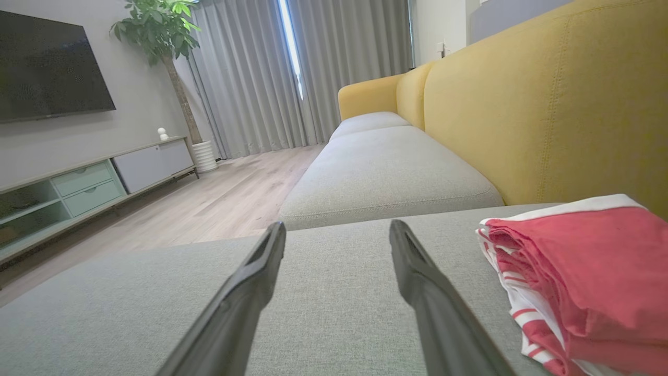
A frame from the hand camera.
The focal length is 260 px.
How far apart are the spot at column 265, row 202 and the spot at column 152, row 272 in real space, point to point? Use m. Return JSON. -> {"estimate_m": 1.40}
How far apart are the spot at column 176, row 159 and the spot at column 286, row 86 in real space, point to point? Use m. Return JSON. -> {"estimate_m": 1.75}
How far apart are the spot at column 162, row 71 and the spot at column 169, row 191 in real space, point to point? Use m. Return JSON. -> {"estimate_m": 1.55}
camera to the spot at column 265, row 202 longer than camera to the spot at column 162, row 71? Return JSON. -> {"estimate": false}
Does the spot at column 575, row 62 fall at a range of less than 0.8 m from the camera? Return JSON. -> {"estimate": true}
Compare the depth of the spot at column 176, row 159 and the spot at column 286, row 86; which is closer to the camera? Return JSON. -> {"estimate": "spot at column 176, row 159"}
